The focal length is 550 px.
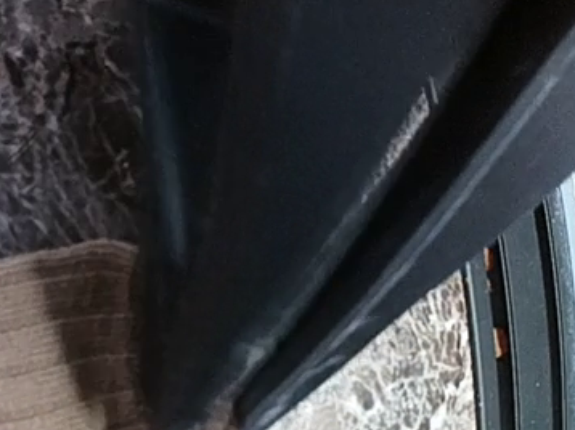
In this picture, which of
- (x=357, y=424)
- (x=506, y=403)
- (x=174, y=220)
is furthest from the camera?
(x=506, y=403)

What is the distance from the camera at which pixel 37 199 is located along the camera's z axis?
0.280 feet

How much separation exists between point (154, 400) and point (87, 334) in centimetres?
2.0

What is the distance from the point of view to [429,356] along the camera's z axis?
130mm

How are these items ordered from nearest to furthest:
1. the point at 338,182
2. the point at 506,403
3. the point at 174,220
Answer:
the point at 338,182 < the point at 174,220 < the point at 506,403

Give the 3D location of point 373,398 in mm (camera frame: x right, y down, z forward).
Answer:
(20, 41, 119)

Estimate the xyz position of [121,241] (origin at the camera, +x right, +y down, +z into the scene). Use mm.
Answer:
(-29, 5, 92)

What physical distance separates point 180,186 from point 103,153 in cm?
2.7

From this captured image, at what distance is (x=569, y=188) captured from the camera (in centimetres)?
17.3

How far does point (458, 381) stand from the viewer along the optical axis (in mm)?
136

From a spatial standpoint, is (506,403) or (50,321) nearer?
(50,321)

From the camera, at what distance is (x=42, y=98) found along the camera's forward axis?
8.8 cm

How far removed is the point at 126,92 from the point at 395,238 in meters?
0.060

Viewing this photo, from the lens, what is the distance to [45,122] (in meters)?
0.087

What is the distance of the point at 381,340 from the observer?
122mm

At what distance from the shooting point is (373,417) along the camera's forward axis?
0.390 ft

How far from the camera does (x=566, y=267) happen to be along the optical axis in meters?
0.169

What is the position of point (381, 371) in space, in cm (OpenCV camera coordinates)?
(2.2, 3.5, 12.1)

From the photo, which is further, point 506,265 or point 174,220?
point 506,265

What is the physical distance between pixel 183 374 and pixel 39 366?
30mm

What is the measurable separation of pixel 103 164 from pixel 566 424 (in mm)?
169

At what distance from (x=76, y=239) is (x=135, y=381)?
0.086ft

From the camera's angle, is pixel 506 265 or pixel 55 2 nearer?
pixel 55 2
